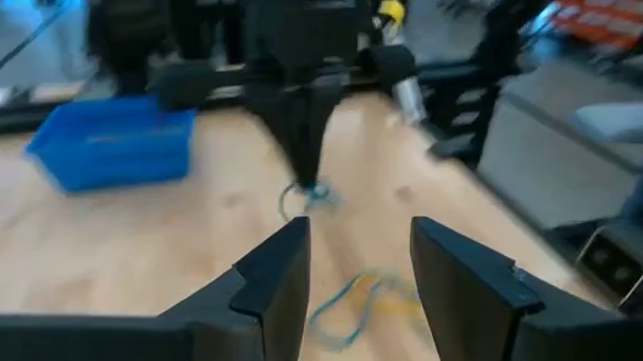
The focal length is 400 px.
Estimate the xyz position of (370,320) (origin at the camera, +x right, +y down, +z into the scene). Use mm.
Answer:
(35, 100, 284)

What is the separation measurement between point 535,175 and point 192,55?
1.609 meters

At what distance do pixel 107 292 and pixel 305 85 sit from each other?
21.7 cm

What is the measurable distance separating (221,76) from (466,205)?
0.866 feet

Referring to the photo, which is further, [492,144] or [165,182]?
[492,144]

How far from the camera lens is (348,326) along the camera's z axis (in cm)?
28.0

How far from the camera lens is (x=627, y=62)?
2.876 m

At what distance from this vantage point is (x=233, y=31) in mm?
1067

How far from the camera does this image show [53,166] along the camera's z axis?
0.381 m

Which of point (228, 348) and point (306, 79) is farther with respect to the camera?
point (306, 79)

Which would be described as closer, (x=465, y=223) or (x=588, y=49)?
(x=465, y=223)

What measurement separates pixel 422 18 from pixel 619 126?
3855 millimetres

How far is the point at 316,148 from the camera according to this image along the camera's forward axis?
29.9 centimetres

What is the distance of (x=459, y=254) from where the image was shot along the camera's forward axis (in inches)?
3.18

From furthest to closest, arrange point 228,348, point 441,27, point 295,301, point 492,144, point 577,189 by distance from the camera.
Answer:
point 441,27
point 492,144
point 577,189
point 295,301
point 228,348

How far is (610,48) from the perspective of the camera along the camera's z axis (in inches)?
117.10

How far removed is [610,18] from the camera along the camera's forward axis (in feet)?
9.631

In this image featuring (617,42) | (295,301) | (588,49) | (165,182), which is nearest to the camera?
(295,301)

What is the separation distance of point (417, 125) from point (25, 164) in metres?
0.484

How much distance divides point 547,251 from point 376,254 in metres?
0.149

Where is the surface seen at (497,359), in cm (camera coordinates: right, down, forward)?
(2.9, 2.9, 6.5)

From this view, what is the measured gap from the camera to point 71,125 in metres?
0.454

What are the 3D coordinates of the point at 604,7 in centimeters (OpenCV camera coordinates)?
(218.0, -132.9, 295.5)
